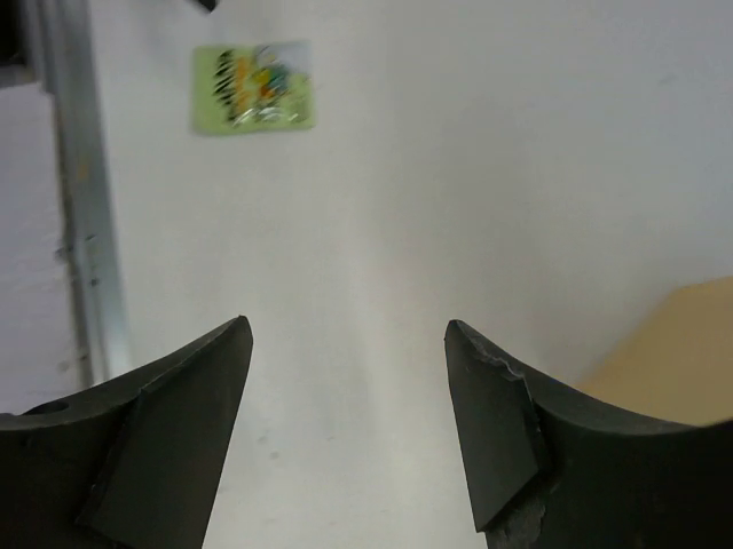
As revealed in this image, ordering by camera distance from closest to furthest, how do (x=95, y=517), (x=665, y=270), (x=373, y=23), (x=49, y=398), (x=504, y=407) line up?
(x=95, y=517), (x=504, y=407), (x=49, y=398), (x=665, y=270), (x=373, y=23)

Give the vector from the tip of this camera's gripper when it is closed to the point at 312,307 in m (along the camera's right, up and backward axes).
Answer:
(-0.042, -0.006, -0.247)

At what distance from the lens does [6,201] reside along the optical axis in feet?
1.30

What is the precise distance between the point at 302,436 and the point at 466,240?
22.5cm

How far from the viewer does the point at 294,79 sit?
0.43 metres

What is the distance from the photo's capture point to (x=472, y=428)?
4.68 inches

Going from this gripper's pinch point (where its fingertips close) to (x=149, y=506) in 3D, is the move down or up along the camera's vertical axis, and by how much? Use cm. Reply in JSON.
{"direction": "down", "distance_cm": 2.5}

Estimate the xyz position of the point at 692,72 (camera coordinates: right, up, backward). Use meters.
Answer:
(0.333, 0.214, -0.454)

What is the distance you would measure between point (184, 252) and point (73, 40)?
0.793ft

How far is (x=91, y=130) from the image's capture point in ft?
1.36

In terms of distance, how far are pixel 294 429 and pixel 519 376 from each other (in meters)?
0.32

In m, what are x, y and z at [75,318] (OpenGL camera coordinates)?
(-0.257, -0.033, -0.391)

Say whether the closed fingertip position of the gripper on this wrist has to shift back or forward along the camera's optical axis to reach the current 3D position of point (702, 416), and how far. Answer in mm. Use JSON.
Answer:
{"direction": "forward", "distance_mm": 75}

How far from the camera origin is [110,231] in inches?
15.72

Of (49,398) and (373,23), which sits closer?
(49,398)

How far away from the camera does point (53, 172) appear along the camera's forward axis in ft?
1.34

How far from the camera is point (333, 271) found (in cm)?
40.2

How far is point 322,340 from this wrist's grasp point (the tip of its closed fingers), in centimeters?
24.7

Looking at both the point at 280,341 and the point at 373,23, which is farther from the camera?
the point at 373,23

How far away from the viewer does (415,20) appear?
0.45 metres

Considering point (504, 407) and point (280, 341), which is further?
point (280, 341)

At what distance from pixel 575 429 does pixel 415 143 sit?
0.39 metres

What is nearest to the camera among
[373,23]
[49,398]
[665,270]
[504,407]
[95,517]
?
[95,517]

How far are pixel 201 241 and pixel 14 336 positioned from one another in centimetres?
17.4

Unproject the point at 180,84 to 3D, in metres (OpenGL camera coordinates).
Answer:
(-0.178, 0.188, -0.424)

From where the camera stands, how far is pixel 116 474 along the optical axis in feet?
0.23

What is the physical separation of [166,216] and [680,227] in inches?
19.00
